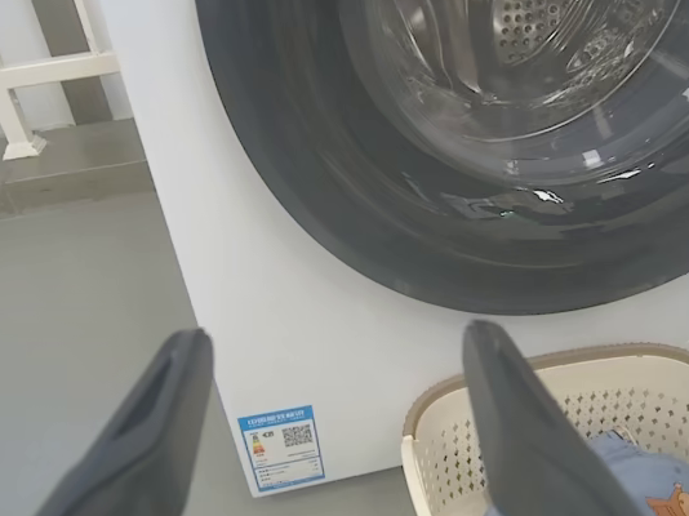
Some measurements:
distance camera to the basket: 573 millimetres.
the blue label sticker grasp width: 61 millimetres.
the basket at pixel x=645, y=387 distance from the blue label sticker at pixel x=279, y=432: 326 millimetres.
